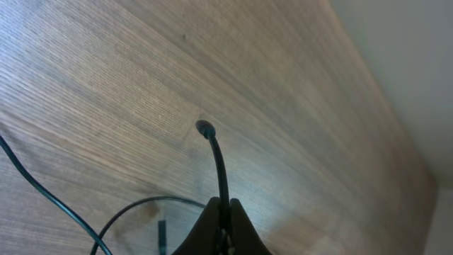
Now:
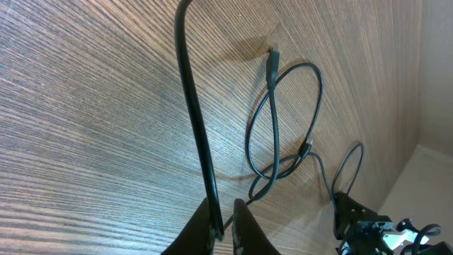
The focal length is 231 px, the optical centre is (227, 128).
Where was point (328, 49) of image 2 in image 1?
[264, 121]
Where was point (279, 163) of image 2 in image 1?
hidden
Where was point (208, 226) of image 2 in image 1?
on the gripper
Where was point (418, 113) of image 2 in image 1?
[419, 155]
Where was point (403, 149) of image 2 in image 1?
[417, 195]
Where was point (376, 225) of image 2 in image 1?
out of view
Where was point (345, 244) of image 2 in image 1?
out of view
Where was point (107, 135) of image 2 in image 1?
[46, 228]
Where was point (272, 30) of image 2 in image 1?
[196, 119]
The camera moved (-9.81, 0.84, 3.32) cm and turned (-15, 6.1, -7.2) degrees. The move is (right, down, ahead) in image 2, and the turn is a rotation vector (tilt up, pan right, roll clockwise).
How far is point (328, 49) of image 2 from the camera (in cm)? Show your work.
Same point in image 1: (264, 121)
Lens distortion: small
Corrected for the turn = (264, 121) rotated by (15, -6.1, 7.2) degrees = (245, 62)
Parallax in x = 245 − 328 = -83 px
Pixels from centre = 245 − 227 = 18 px
Depth = (focal length × move right − pixels from centre × move ahead) / parallax = (231 × (-9.81) − 18 × 3.32) / (-83) = (-2266.11 − 59.76) / (-83) = -2325.87 / (-83) = 28.0 cm
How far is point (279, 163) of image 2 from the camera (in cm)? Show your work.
Same point in image 1: hidden, so can't triangulate
Estimated depth ≈ 29.9 cm
